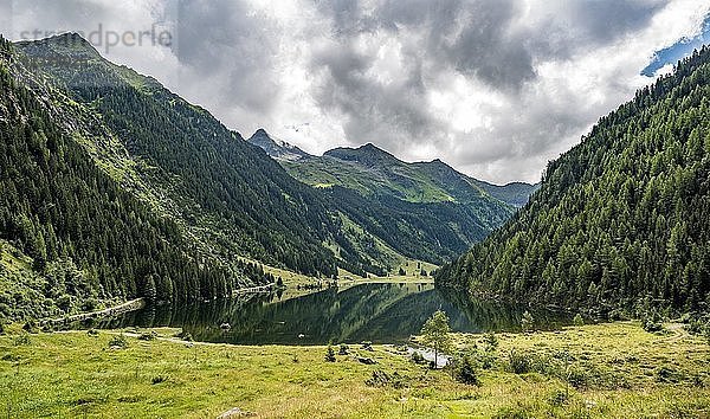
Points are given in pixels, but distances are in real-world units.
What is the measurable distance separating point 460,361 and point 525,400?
28570 mm

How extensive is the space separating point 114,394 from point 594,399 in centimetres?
3404

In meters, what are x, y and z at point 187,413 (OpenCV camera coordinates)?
(-10.87, 13.26, 30.08)

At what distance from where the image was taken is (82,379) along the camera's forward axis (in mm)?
40625

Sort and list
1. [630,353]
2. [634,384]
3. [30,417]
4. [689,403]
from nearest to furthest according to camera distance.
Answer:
[689,403], [30,417], [634,384], [630,353]

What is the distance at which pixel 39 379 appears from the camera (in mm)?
40000

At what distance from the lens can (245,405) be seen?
32094mm

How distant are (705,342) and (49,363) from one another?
92.4 m

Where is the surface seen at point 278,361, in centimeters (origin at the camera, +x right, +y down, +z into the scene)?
(-947, 1887, 5747)

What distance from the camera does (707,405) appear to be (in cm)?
2338

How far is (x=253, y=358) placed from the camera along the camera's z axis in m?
60.7

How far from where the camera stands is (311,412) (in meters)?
26.9

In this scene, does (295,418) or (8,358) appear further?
(8,358)

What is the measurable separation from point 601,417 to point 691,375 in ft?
129

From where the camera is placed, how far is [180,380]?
41.2m

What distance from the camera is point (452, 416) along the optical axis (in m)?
25.3

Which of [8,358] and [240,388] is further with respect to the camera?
[8,358]

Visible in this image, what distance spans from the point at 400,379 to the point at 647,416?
2686 centimetres

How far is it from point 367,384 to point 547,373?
77.2ft

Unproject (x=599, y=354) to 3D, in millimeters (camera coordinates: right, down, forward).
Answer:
(36273, 21518, 68750)

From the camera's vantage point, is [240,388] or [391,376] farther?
[391,376]

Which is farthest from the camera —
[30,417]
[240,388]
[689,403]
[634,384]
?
[634,384]

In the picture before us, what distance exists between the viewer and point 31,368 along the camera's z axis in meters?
44.2
